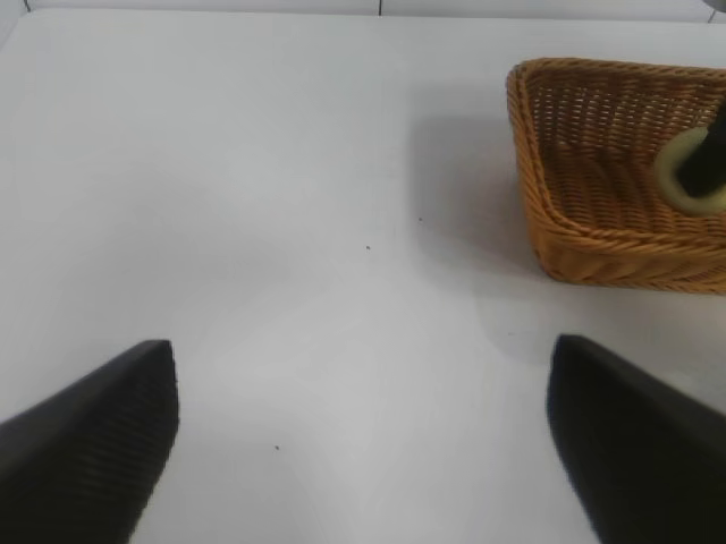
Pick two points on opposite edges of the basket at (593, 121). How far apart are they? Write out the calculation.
Physical size ≈ 17.8 cm
Edge pixels: (616, 62), (616, 285)
Apparent size = 285 - 62 = 223 px
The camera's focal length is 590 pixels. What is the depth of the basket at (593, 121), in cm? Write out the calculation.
Depth = focal length · physical size / apparent size = 590 · 17.8 / 223 = 47.1 cm
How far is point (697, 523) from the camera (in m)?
0.075
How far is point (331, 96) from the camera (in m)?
0.568
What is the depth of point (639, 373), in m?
0.102
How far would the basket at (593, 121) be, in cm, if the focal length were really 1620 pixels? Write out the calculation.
Depth = focal length · physical size / apparent size = 1620 · 17.8 / 223 = 129.3 cm
